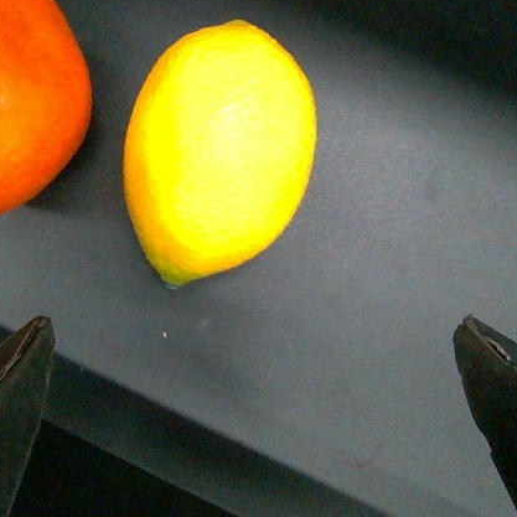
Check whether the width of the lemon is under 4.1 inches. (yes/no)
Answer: Yes.
